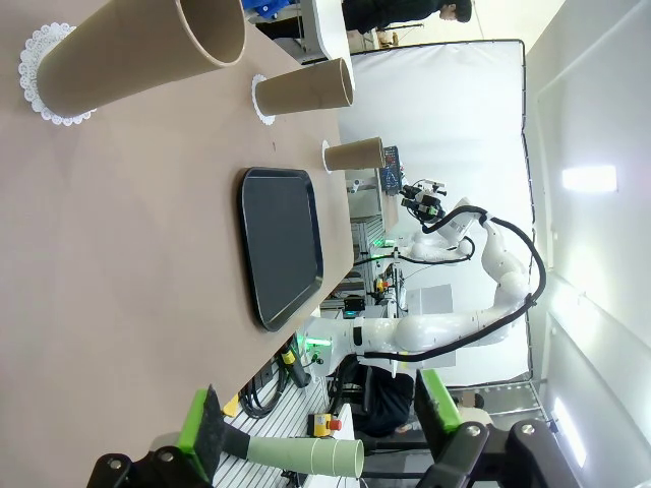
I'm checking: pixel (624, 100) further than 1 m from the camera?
yep
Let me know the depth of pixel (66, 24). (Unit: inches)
Approximately 8.7 in.
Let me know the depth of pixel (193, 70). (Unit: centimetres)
Somewhere near 19.6 cm.
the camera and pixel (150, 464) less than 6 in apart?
yep
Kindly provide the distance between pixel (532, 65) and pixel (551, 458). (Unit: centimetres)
approx 438.1 cm
